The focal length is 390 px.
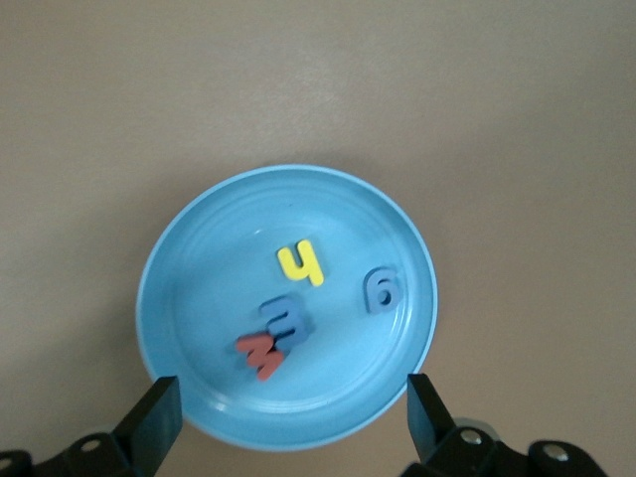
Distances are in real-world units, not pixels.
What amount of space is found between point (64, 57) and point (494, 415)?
1.351 ft

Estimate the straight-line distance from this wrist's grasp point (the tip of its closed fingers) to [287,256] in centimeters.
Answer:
11.2

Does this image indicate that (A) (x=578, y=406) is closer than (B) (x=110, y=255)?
No

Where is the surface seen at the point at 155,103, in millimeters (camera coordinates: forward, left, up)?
(241, 104, 86)

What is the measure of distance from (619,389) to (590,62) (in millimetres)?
282

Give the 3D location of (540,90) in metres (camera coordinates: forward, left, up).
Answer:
(0.281, -0.162, 0.110)

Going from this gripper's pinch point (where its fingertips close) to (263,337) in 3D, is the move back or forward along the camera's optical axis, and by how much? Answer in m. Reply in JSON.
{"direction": "forward", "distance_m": 0.105}

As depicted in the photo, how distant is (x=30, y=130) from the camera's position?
0.764 feet

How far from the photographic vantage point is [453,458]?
0.095m

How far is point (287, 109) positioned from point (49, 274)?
0.190 meters

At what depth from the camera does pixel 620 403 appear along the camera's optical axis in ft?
1.140

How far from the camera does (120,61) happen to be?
234 millimetres

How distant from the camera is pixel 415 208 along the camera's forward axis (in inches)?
11.09

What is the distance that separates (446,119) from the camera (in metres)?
0.274

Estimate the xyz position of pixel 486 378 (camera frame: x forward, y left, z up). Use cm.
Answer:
(31.9, -13.9, -11.5)

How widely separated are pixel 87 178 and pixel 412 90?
223 mm

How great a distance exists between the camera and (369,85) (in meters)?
0.261

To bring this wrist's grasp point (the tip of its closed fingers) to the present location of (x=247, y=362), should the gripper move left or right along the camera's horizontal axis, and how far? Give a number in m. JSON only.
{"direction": "left", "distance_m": 0.040}

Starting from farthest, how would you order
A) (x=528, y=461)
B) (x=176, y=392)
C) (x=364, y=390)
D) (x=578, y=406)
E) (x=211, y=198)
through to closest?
(x=578, y=406), (x=364, y=390), (x=211, y=198), (x=176, y=392), (x=528, y=461)

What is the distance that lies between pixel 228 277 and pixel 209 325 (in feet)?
0.120

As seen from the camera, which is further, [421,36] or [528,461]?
[421,36]

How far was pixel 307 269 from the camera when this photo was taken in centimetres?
26.8

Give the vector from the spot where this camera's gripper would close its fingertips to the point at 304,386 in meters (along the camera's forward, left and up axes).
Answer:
(0.123, 0.001, -0.050)

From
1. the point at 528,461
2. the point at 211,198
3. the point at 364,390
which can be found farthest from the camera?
the point at 364,390

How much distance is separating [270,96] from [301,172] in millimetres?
57

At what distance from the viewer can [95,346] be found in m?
0.262

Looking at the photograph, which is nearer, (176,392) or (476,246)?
(176,392)
